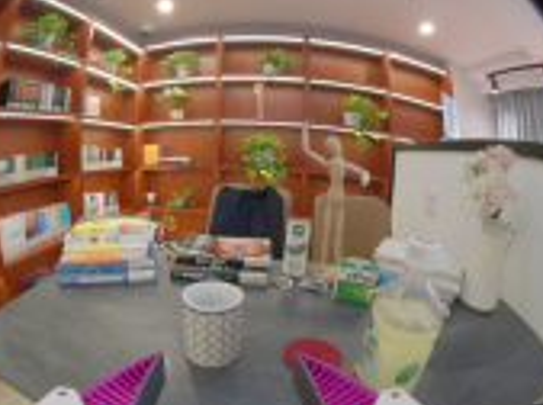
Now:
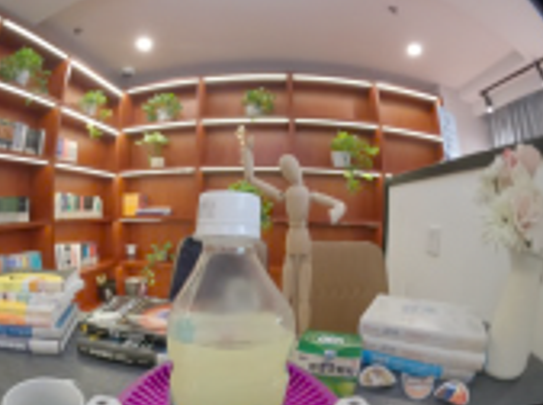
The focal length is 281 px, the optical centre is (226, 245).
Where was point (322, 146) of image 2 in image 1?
[335, 106]
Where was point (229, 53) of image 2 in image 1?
[248, 15]
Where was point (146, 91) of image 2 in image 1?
[165, 48]
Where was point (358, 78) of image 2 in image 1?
[371, 47]
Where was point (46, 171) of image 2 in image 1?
[74, 127]
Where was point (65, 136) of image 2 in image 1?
[89, 93]
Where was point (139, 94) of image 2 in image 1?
[158, 51]
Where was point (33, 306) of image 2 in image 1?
[126, 245]
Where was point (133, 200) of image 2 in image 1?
[152, 150]
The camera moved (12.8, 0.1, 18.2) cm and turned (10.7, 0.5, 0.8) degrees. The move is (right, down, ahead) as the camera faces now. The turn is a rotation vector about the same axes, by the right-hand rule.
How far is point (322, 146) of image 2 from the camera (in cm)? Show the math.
In image 1: (335, 106)
Lens distortion: too large to triangulate
Depth ≈ 225.2 cm
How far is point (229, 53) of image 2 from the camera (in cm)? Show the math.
In image 1: (248, 15)
Lens distortion: too large to triangulate
Depth ≈ 204.7 cm
